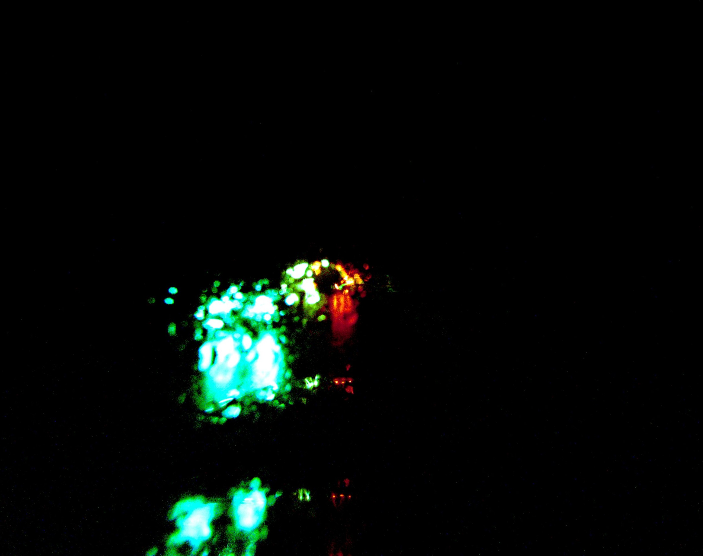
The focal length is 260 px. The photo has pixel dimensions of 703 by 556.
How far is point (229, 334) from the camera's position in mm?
7323

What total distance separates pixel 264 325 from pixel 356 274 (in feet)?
153

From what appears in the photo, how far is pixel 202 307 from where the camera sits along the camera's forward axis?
12831 millimetres

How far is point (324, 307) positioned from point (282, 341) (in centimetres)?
690

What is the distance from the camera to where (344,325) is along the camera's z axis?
832cm

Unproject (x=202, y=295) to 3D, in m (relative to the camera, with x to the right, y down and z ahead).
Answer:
(-7.64, 0.91, 13.08)

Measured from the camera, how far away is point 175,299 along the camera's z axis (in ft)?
35.5

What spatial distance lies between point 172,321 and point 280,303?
373 centimetres

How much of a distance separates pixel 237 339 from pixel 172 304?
151 inches

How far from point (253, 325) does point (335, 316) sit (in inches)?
116

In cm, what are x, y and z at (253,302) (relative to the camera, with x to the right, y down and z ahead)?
(-364, 91, 933)

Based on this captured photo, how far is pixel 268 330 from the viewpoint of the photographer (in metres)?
7.70

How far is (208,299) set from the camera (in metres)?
13.5

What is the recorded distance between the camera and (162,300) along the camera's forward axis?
10058mm

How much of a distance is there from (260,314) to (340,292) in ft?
54.6

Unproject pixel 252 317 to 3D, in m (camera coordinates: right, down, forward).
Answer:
(-3.65, 1.41, 9.24)

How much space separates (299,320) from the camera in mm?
9407

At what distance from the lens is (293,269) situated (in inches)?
3146
